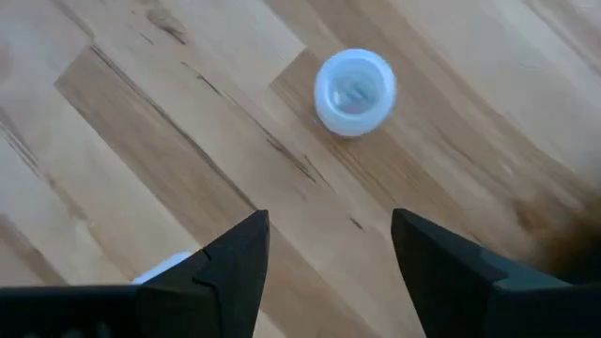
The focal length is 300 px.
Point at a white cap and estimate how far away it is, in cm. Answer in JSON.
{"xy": [355, 81], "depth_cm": 17.3}
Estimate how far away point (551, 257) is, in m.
0.170
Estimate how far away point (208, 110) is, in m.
0.185
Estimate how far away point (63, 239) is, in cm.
19.9
